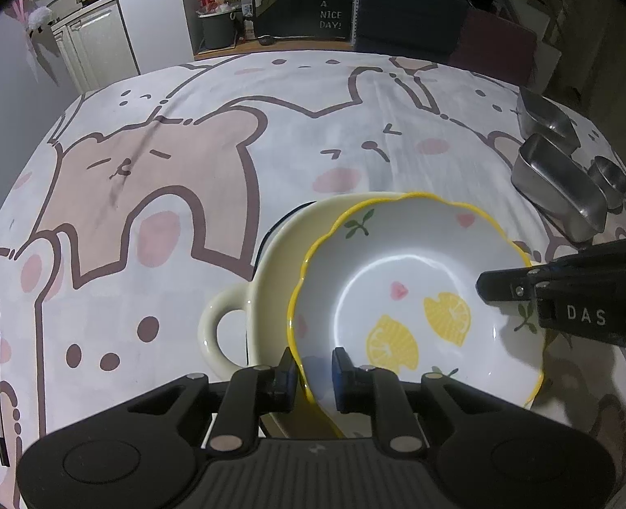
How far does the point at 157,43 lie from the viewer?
1487 millimetres

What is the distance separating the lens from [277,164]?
300 mm

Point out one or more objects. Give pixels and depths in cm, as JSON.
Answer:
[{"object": "lemon bowl", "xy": [399, 296], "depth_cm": 18.0}]

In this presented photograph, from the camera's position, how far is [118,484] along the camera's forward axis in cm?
3.7

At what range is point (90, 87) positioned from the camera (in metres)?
1.642

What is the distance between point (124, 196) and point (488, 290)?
34.4 cm

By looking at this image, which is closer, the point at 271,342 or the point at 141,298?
the point at 271,342

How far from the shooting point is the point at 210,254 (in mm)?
245

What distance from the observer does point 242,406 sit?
0.242 feet

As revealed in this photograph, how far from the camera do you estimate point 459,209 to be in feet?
0.579

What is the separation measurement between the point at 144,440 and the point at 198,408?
0.025 meters

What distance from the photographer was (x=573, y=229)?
249 mm

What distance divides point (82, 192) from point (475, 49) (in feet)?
6.667

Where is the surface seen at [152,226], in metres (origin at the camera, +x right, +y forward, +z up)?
(-0.151, 0.260, 0.029)

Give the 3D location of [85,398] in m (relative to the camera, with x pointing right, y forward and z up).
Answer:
(-0.187, 0.176, -0.111)

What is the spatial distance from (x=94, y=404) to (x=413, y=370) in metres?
0.241

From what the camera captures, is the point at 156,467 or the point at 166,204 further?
the point at 166,204

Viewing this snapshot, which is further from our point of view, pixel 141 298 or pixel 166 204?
pixel 166 204
